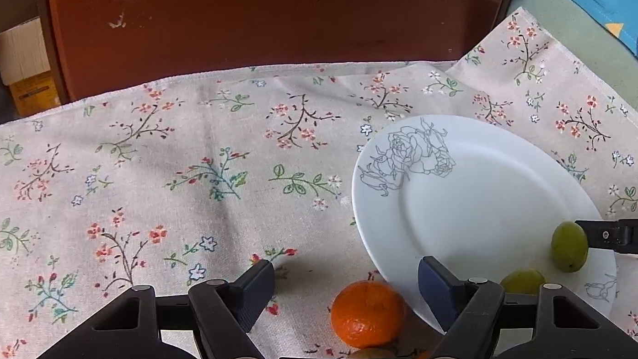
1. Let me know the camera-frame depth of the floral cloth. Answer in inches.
7.9 inches.
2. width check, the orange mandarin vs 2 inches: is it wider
No.
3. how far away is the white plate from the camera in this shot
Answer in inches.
8.5 inches.
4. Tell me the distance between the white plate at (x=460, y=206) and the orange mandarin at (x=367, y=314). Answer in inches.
4.2 inches.
